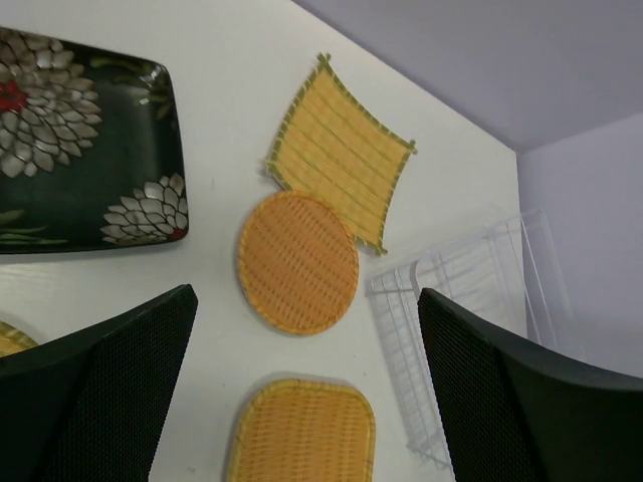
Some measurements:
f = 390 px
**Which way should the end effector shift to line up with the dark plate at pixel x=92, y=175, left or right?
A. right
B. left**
B

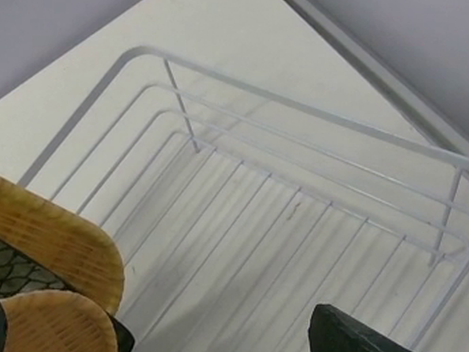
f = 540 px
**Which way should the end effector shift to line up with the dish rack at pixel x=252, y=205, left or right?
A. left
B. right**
B

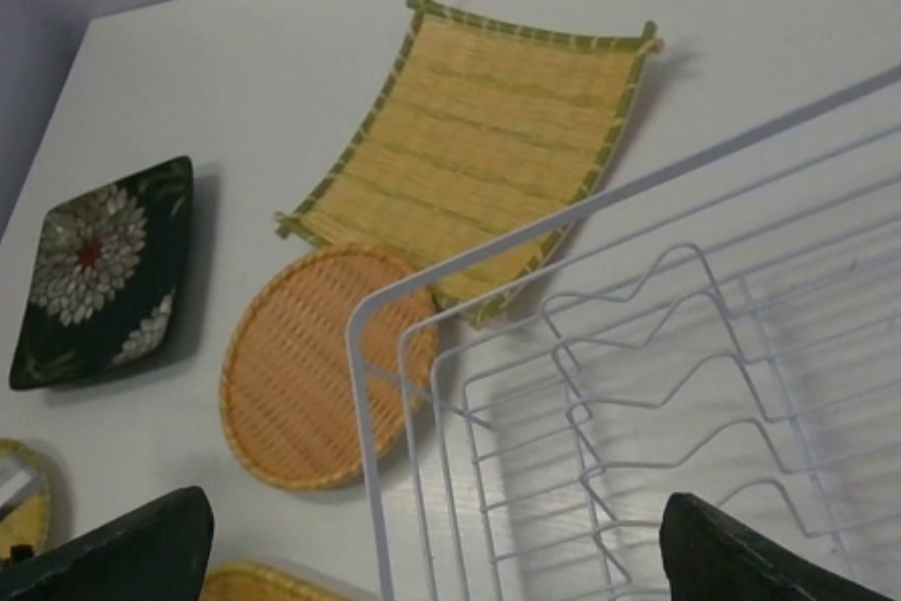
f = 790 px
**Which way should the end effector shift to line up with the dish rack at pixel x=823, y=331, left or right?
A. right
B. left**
A

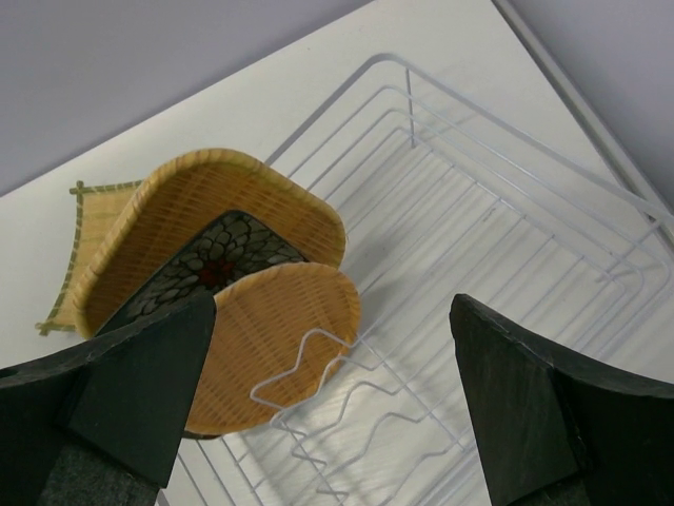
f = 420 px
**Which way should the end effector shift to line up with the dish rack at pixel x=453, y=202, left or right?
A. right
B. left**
A

